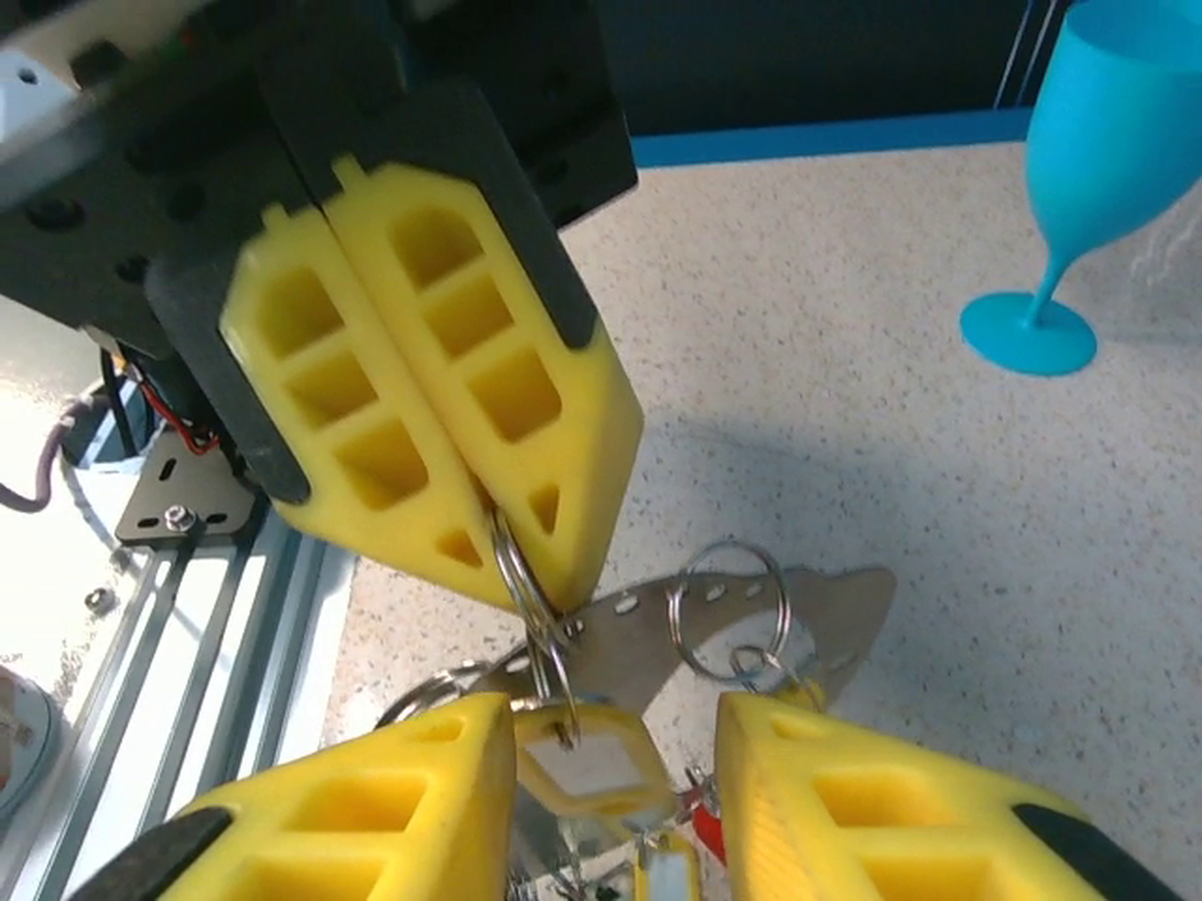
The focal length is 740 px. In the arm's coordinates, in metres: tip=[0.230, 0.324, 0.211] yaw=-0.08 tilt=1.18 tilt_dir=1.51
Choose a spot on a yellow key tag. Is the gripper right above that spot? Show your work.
Yellow key tag: at (611, 774)
Spot straight below the gripper: (620, 798)
Offset right in the picture ≈ -0.001 m
Offset up in the picture ≈ 0.003 m
Picture right, in the arm's axes = (cos(yaw), sin(yaw)) = (cos(-0.08), sin(-0.08)) = (0.997, -0.080)
Picture up, in the arm's axes = (-sin(yaw), cos(yaw)) = (0.080, 0.997)
Move = offset right × picture right + offset up × picture up = -0.001 × (0.997, -0.080) + 0.003 × (0.080, 0.997) = (-0.001, 0.003) m
New position = tip + move = (0.230, 0.324) + (-0.001, 0.003) = (0.229, 0.327) m
Length of the move = √((-0.001)² + 0.003²) = 0.003 m
Lined up (within 0.02 m)? 0.003 < 0.02, so yes
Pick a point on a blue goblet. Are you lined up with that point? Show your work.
Blue goblet: at (1116, 122)
Spot straight below the gripper: (620, 798)
Offset right in the picture ≈ 0.209 m
Offset up in the picture ≈ 0.270 m
Picture right, in the arm's axes = (cos(yaw), sin(yaw)) = (cos(-0.08), sin(-0.08)) = (0.997, -0.080)
Picture up, in the arm's axes = (-sin(yaw), cos(yaw)) = (0.080, 0.997)
Move = offset right × picture right + offset up × picture up = 0.209 × (0.997, -0.080) + 0.270 × (0.080, 0.997) = (0.230, 0.252) m
New position = tip + move = (0.230, 0.324) + (0.230, 0.252) = (0.460, 0.576) m
Length of the move = √(0.230² + 0.252²) = 0.341 m
Lined up (within 0.02 m)? 0.341 ≥ 0.02, so no
